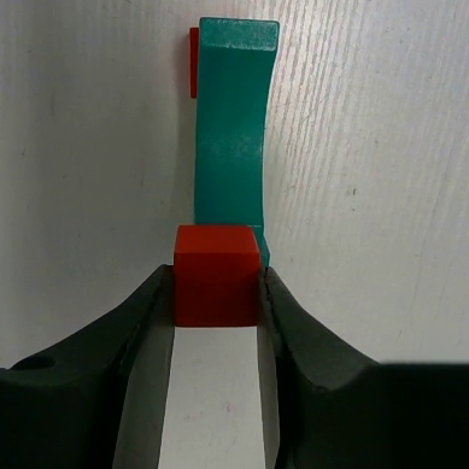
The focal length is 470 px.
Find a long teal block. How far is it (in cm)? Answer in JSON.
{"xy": [239, 48], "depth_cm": 14.6}
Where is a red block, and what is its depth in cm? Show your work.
Position in the image: (217, 261)
Endpoints: (217, 226), (217, 326)
Size in pixels = 326 - 226 = 100 px
Physical size ≈ 3.2 cm
Distance from the camera = focal length × physical size / size in pixels = 470 × 3.2 / 100 = 15.0 cm
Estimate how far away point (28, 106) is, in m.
0.192
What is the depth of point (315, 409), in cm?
4.6
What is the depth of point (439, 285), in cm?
23.2
